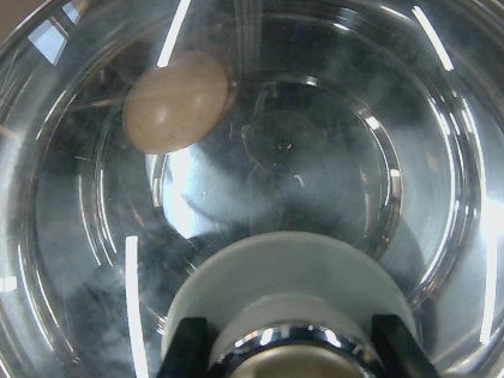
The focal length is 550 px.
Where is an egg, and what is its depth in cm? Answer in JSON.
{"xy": [175, 103], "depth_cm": 23.9}
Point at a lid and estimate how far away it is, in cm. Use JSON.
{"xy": [346, 82], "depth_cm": 25.4}
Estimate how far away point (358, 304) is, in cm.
15.1
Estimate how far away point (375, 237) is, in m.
0.28
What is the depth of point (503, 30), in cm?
19.1
